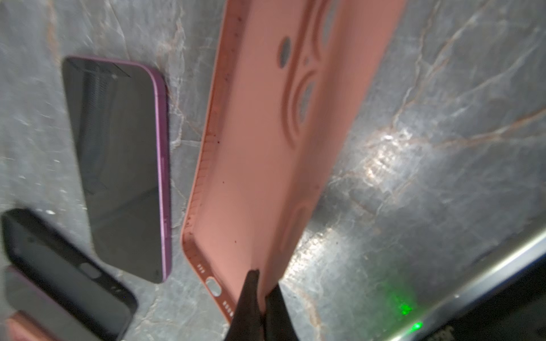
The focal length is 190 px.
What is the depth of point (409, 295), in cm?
11.1
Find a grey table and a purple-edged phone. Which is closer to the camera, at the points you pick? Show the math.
Grey table: at (413, 148), depth ≈ 9.1 cm
Purple-edged phone: at (118, 165), depth ≈ 13.9 cm
Comparison: 9.1 < 13.9
Closer: grey table
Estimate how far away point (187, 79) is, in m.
0.110
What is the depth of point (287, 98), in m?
0.093
